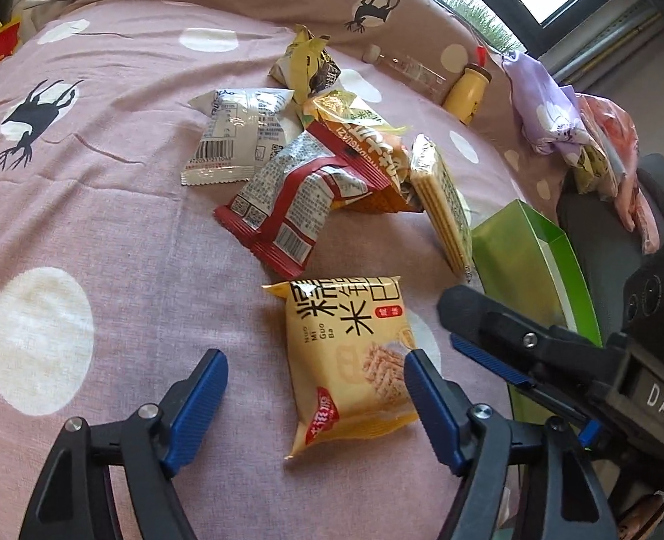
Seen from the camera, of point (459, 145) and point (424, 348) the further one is point (459, 145).
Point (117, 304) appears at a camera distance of 10.3 cm.
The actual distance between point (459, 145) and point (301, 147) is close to 35.2 cm.
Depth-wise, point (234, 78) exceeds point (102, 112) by 7.9 cm.
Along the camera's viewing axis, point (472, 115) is 48.3 cm out.
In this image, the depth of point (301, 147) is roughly 15.2 cm.
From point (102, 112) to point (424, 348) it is 27.9 cm.
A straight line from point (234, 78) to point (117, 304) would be 21.7 cm long.
